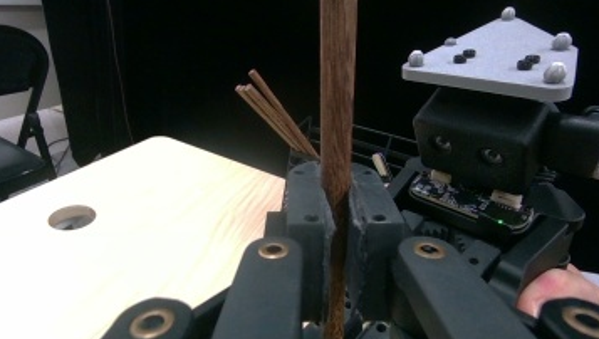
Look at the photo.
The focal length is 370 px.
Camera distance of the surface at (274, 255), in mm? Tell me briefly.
The surface at (274, 255) sits 71 millimetres from the camera.
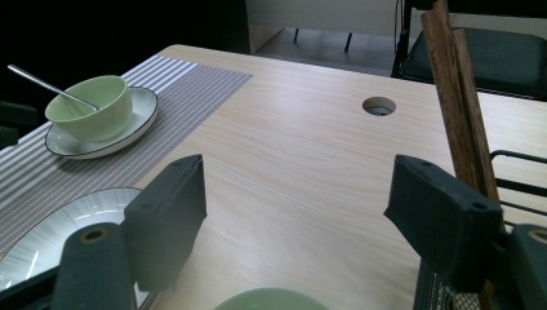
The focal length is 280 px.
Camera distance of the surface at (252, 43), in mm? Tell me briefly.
The surface at (252, 43) sits 2035 millimetres from the camera.
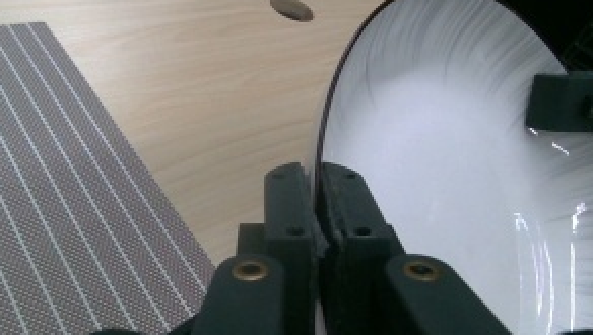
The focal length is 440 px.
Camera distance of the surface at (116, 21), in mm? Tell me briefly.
The surface at (116, 21) sits 349 millimetres from the camera.
